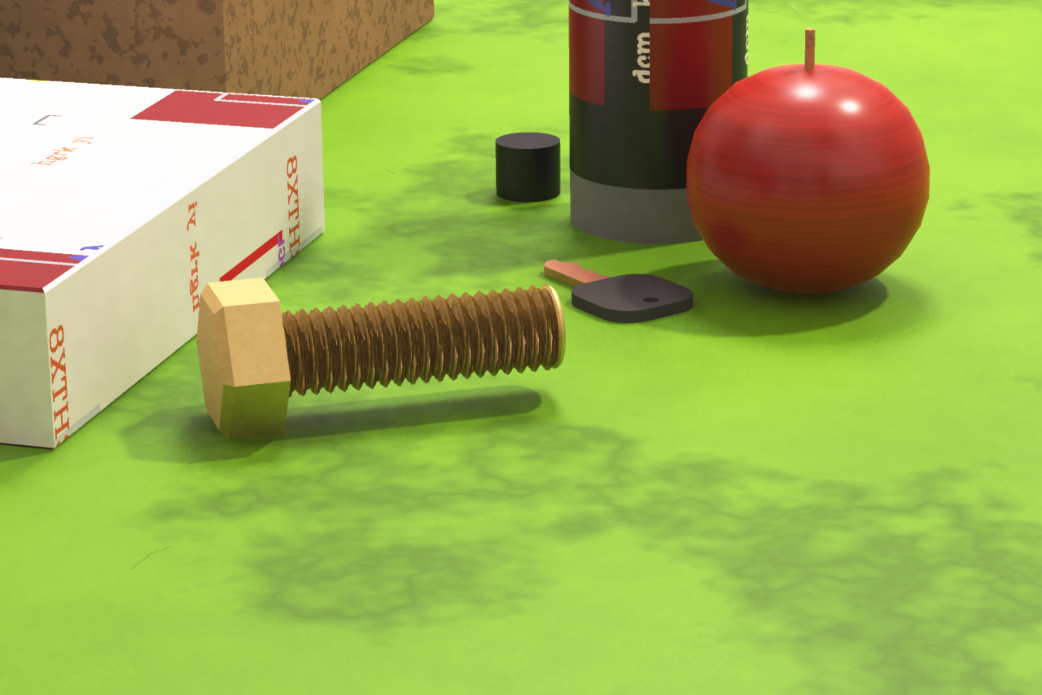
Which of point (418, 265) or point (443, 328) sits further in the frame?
point (418, 265)

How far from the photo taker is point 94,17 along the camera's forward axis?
36.37 inches

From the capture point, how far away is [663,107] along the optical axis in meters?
0.838

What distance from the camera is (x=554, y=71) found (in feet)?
3.387

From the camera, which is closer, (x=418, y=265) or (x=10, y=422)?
(x=10, y=422)

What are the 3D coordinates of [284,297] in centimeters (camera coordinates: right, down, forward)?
(-6.0, -1.3, 81.0)

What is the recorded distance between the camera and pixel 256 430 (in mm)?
712

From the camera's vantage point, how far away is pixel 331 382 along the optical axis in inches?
28.18

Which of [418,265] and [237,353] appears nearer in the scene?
[237,353]

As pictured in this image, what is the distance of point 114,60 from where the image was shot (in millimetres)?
926

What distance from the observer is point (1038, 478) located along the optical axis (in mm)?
685

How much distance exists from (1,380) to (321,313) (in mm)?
73

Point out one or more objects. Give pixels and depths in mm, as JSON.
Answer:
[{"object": "cap", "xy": [527, 167], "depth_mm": 885}]

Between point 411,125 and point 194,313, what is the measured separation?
8.09 inches

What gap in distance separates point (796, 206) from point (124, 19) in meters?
0.239

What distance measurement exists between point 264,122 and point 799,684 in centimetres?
29.3

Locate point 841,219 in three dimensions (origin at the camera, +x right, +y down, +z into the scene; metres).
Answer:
(0.078, -0.031, 0.778)

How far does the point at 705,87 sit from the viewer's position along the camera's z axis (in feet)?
2.754
